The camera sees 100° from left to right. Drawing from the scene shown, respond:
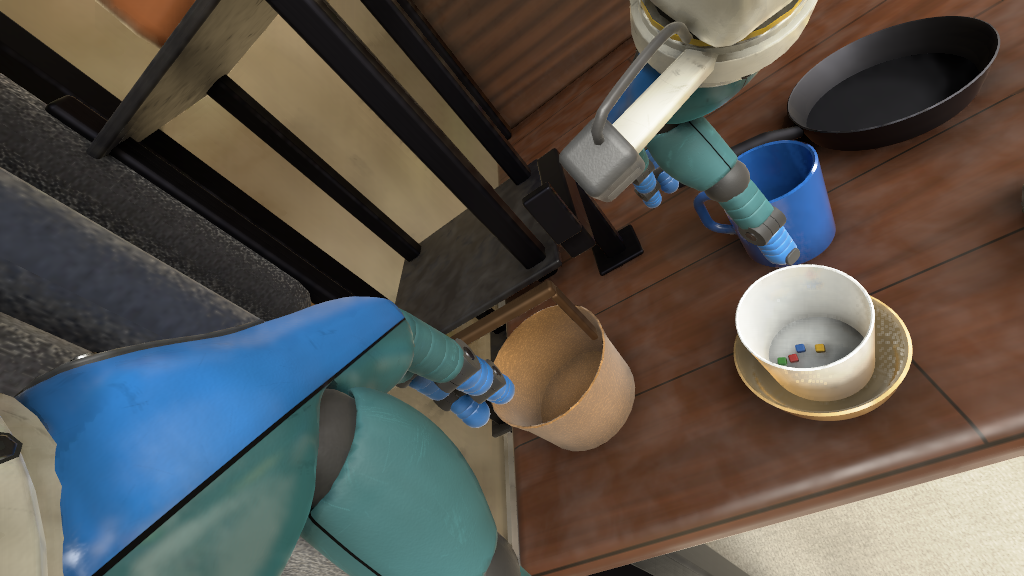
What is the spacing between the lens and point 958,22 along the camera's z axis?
46.8cm

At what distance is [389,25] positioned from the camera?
2.318ft

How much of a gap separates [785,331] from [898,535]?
772 mm

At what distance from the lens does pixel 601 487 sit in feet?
1.460

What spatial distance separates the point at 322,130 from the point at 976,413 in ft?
5.641

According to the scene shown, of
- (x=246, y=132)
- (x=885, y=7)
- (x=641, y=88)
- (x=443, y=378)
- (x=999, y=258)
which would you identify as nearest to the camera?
(x=443, y=378)

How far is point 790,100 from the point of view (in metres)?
0.551

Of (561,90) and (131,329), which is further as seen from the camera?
(561,90)

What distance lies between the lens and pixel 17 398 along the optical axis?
0.184 feet

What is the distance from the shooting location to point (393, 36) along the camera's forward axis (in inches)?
28.25

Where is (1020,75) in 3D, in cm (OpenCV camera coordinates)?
(50.3, -21.0, 43.0)

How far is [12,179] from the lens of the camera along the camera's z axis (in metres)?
0.415

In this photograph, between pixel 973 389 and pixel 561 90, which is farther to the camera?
pixel 561 90

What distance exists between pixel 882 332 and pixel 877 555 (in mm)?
776

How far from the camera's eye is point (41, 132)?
0.493m

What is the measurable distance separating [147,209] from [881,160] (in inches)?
34.14

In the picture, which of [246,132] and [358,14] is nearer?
[246,132]

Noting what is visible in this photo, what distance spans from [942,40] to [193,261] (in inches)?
37.54

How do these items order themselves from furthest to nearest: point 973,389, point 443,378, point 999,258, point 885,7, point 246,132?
point 246,132
point 885,7
point 999,258
point 973,389
point 443,378

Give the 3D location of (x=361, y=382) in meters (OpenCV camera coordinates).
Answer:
(-0.033, 0.021, 0.095)

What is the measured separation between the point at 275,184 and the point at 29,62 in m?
0.637

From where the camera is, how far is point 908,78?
0.503m

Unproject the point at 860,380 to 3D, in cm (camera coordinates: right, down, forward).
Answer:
(26.6, 7.1, 33.2)
